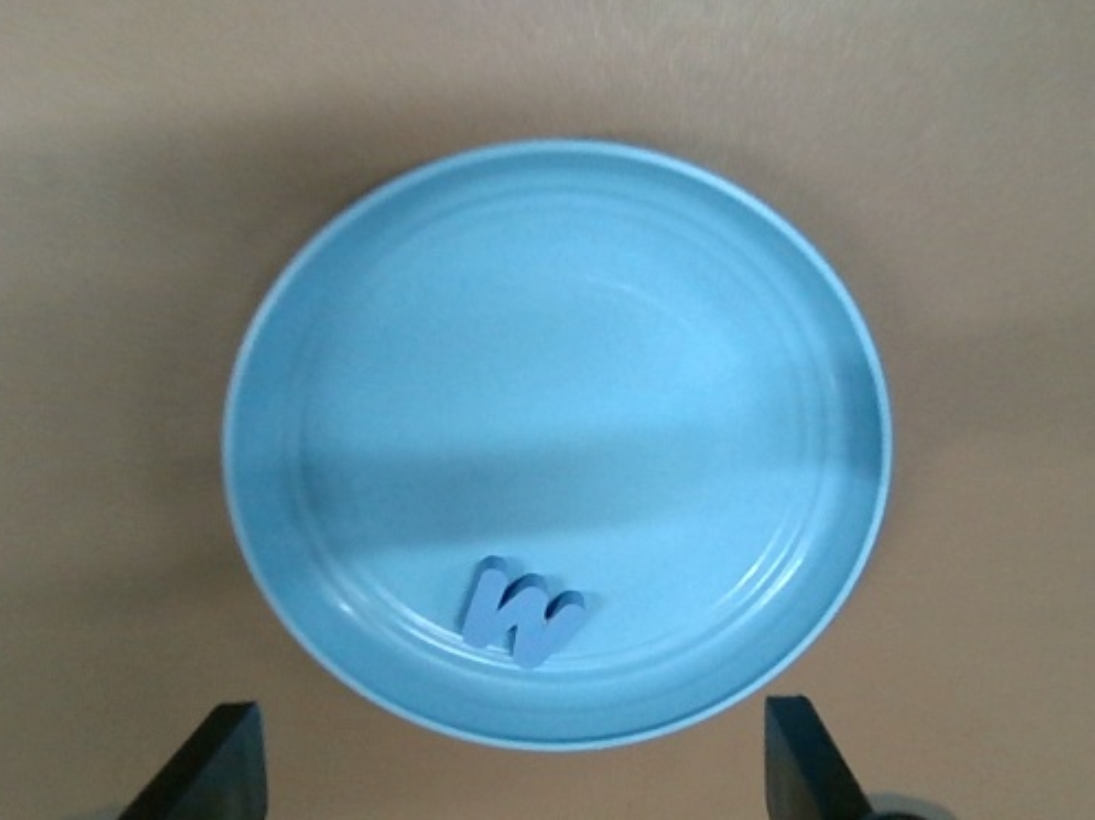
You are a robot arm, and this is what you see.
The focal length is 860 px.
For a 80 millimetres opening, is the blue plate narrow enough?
No
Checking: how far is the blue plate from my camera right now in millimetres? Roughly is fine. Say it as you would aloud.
Two hundred sixty-one millimetres
